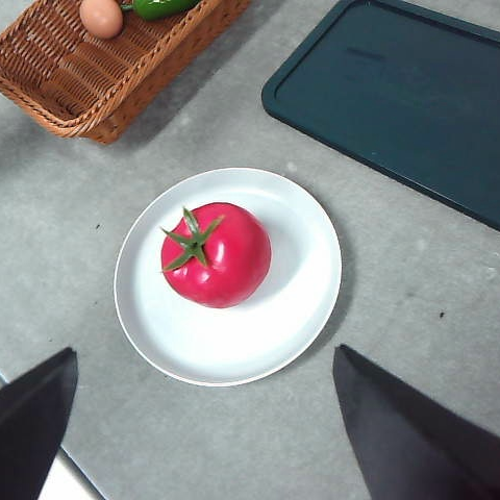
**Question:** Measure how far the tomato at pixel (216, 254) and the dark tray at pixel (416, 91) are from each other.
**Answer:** 23.5 centimetres

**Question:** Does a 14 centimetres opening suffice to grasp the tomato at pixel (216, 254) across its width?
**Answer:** yes

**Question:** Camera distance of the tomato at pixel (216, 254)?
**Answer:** 33.0 centimetres

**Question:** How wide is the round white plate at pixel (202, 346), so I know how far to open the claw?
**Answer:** 18.3 centimetres

